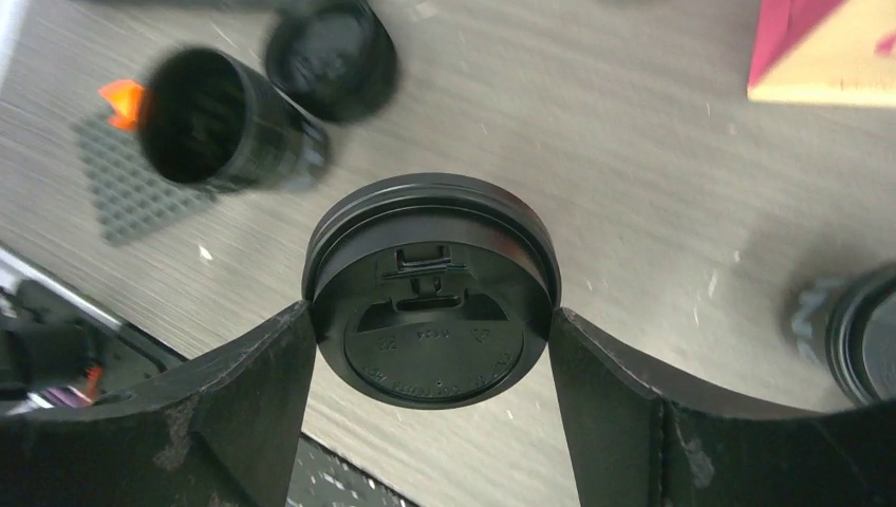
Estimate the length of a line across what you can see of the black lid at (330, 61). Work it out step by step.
Real size ≈ 10.0 cm
Opposite edges: (264, 61), (396, 61)
Size in pixels = 396 - 264 = 132 px
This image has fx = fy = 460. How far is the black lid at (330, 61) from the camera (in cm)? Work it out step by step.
Distance = focal length · real size / size in pixels = 460 · 10.0 / 132 = 34.8 cm
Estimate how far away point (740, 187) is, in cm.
32.3
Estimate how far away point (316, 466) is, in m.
0.404
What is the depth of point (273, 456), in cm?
10.6
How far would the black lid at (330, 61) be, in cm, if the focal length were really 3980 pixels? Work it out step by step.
Distance = focal length · real size / size in pixels = 3980 · 10.0 / 132 = 301.5 cm
